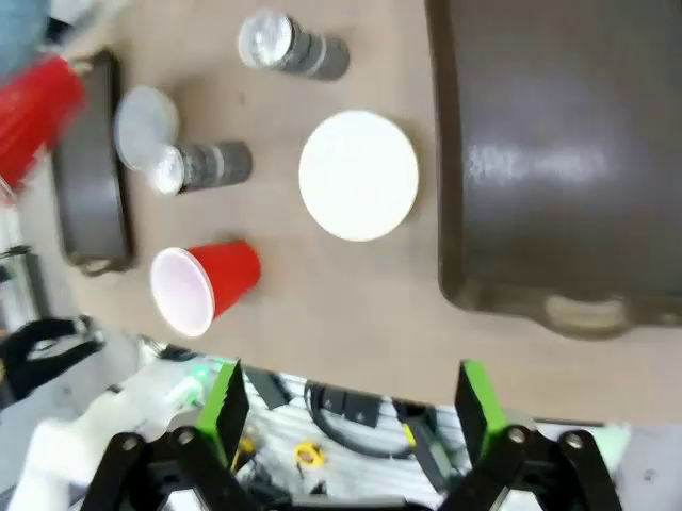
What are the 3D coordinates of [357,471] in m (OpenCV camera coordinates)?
(0.031, 0.423, 0.706)

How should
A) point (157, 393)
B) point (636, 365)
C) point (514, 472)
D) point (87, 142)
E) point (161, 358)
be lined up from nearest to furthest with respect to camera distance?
point (514, 472)
point (636, 365)
point (87, 142)
point (157, 393)
point (161, 358)

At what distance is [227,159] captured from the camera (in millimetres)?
396

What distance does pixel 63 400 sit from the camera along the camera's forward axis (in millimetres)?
3062

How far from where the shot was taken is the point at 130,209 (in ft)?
1.871

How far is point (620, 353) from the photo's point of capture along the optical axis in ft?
1.021

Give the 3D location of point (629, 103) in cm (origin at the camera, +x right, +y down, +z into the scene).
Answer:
(25.0, -13.9, 24.8)

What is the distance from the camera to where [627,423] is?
0.320 metres

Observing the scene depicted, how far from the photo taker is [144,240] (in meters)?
0.572

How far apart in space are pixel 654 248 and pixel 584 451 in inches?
11.75

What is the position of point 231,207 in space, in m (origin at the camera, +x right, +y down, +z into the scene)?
(-0.139, -0.071, 0.470)

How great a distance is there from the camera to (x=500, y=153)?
12.50 inches

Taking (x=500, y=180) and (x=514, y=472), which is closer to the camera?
(x=514, y=472)

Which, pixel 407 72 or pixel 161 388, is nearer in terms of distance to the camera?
pixel 407 72

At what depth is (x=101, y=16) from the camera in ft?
1.659

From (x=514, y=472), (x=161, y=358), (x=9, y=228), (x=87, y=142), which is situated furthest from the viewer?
(x=9, y=228)

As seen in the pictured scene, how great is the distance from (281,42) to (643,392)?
0.485m

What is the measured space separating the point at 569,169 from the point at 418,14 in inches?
7.99

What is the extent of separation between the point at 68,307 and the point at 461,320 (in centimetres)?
354.8

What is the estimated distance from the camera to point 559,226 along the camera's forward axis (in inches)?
12.22

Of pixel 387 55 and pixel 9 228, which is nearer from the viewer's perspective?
pixel 387 55

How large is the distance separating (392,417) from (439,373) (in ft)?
0.857

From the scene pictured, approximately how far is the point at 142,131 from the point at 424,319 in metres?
0.446
